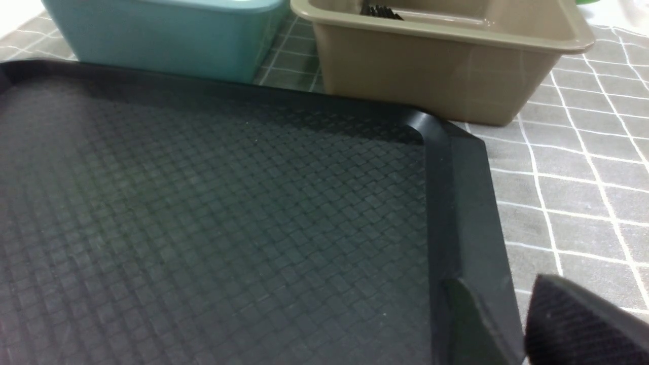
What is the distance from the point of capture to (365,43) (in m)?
0.354

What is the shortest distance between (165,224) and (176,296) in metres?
0.058

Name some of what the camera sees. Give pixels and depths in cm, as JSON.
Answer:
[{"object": "teal tub", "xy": [168, 35], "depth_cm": 37.9}, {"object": "brown tub", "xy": [431, 75], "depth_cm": 37.1}]

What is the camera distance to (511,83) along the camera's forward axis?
14.41 inches

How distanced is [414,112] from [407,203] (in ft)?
0.344

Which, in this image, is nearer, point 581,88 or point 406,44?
point 406,44

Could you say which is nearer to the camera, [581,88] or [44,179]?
[44,179]

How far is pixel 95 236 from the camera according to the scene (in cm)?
28.2

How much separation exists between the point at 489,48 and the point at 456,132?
0.064 m

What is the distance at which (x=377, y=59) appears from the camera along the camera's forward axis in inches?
14.39

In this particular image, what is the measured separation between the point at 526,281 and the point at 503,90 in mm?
164

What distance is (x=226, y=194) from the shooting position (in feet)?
1.043

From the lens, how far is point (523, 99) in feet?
1.245

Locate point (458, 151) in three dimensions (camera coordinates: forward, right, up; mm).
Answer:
(325, 88, 28)

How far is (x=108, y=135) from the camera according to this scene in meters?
0.357

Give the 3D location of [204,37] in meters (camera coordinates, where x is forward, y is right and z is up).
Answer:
(0.375, -0.105, 0.125)

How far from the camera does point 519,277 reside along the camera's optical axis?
0.284 meters

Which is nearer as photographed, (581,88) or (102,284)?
(102,284)
